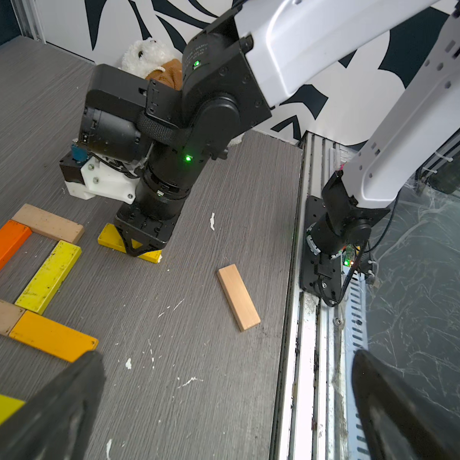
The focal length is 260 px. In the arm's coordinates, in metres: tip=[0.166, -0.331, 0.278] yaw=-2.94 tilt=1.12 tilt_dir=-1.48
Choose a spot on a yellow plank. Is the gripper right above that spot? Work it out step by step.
Yellow plank: pixel (44, 285)
Spot straight below the gripper: (173, 407)
Gap right in the picture ≈ -0.177 m
Gap up in the picture ≈ 0.119 m
Picture right, in the arm's axes = (cos(yaw), sin(yaw)) = (cos(-2.94), sin(-2.94)) = (-0.980, -0.200)
Picture up, in the arm's axes = (-sin(yaw), cos(yaw)) = (0.200, -0.980)
Move = gap right * picture right + gap up * picture up = -0.177 * (-0.980, -0.200) + 0.119 * (0.200, -0.980) = (0.197, -0.081) m
New position = tip + move = (0.166, -0.331) + (0.197, -0.081) = (0.363, -0.412) m
Length of the move = sqrt(0.197^2 + (-0.081)^2) = 0.213 m
Lined up (within 0.02 m)? 0.213 >= 0.02, so no
